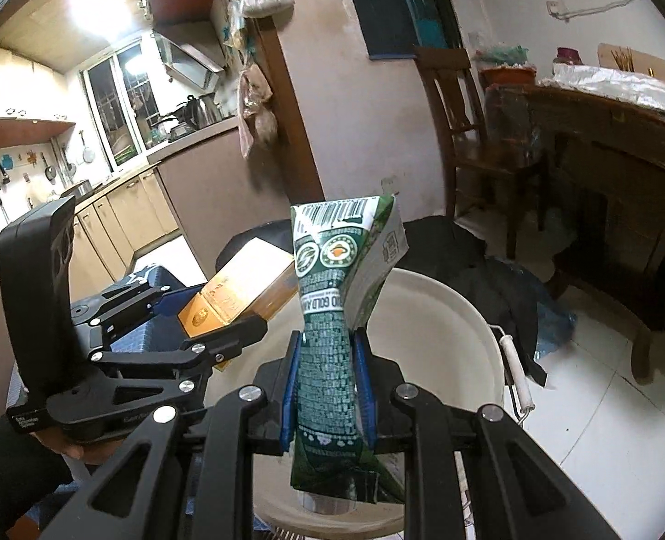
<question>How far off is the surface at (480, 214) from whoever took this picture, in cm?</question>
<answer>139.2 centimetres</answer>
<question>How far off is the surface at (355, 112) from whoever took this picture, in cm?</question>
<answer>95.1 centimetres</answer>
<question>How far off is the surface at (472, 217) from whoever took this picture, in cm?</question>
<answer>137.7 centimetres</answer>
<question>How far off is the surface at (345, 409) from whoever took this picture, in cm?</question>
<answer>8.3 centimetres</answer>
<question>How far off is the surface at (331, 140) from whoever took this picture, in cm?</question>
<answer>95.8 centimetres</answer>
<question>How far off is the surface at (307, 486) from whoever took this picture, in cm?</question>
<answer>8.0 centimetres</answer>
